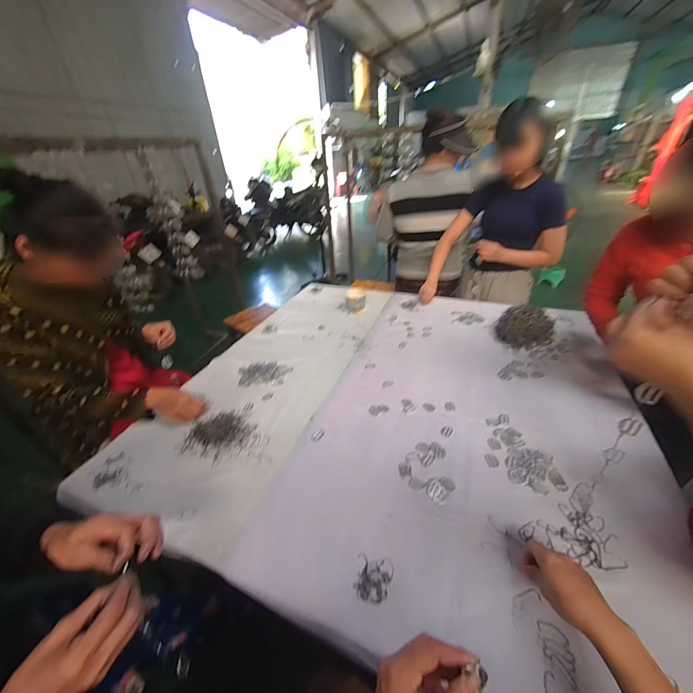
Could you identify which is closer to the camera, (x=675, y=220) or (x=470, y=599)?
(x=470, y=599)

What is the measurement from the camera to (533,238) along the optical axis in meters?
1.231

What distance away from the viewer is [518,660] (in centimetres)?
40.8

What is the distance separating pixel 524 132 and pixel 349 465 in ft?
3.967

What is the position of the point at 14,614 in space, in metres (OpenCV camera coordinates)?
(-0.469, 0.378, 0.426)

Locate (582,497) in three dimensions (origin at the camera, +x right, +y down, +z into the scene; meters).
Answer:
(0.451, 0.289, 0.577)

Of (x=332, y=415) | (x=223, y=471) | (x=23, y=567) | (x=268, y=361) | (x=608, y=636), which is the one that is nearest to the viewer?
(x=608, y=636)

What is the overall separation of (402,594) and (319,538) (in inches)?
6.48

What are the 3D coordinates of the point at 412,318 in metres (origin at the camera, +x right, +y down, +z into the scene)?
(0.267, -0.115, 1.229)

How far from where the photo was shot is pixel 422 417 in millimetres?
783

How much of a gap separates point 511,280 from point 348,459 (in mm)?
1028

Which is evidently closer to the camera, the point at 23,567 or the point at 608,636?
the point at 608,636

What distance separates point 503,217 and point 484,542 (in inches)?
48.59

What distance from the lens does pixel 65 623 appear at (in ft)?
1.012

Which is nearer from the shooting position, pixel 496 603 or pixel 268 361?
pixel 496 603

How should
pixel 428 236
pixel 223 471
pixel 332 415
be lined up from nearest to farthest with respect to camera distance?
1. pixel 223 471
2. pixel 332 415
3. pixel 428 236

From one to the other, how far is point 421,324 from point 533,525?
75.2 cm

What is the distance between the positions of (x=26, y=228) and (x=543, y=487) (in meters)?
1.248

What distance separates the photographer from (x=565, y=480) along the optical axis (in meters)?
0.613

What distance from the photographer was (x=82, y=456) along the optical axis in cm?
88.1

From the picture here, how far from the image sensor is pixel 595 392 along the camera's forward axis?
81.4 centimetres

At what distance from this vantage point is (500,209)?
1268 mm

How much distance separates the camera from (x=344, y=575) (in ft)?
1.643
